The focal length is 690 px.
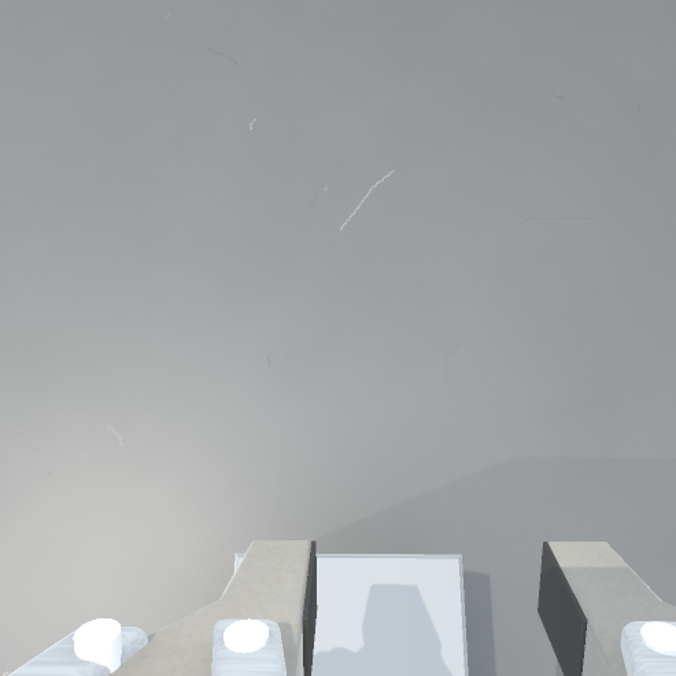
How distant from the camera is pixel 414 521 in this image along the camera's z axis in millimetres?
188

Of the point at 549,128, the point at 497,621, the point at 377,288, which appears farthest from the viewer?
the point at 549,128

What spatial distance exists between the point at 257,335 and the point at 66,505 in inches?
2.77

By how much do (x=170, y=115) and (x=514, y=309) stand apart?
13.2cm

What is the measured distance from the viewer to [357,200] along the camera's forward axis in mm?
225

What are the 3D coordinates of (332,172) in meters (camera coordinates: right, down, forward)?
(-0.002, -0.055, 0.229)

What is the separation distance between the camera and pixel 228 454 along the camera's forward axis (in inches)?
7.60

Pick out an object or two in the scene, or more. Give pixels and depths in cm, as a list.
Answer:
- block [388, 646]: 14.0 cm

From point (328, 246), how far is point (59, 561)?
0.389 ft

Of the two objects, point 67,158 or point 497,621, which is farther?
point 67,158

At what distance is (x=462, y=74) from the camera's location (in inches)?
9.69

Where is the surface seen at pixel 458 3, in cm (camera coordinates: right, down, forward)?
(4.5, -12.5, 25.9)

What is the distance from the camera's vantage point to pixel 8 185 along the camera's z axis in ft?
0.73

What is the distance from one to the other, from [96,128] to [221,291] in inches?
2.93

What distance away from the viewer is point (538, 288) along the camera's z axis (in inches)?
8.49

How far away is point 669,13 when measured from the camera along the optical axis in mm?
261

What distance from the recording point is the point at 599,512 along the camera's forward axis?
0.19 m

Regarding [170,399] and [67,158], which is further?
[67,158]
